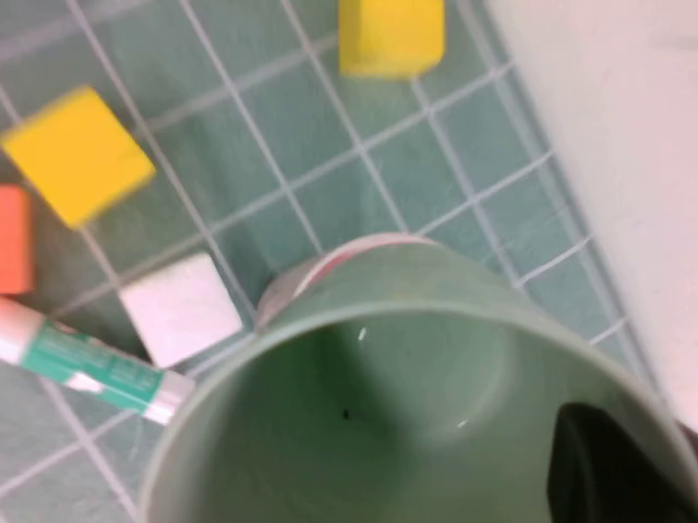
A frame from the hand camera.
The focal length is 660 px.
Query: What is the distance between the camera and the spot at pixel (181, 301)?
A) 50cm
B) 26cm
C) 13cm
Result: B
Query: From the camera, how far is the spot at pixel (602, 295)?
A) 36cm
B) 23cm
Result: A
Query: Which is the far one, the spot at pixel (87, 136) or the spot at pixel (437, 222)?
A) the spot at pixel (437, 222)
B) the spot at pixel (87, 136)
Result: A
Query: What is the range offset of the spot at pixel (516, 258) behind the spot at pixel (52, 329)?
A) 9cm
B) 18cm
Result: A
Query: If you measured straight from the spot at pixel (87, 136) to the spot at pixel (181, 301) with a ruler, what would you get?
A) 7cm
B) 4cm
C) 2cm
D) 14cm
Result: A
